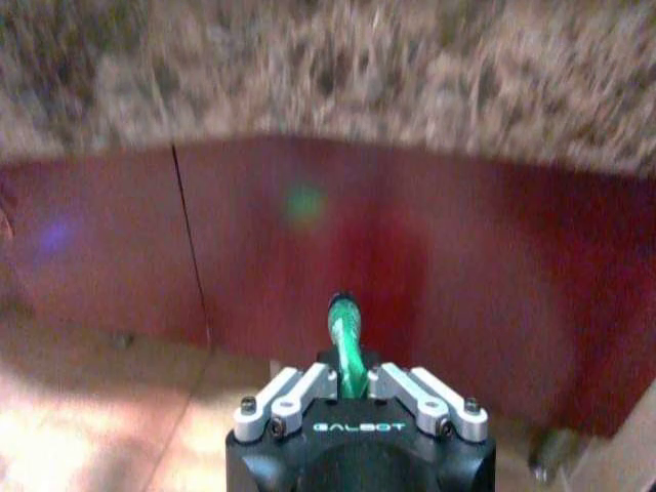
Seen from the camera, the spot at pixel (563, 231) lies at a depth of 40.0 centimeters.
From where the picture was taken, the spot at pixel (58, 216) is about 56.3 centimeters away.
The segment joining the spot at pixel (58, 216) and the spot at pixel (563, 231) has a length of 75.4 centimeters.
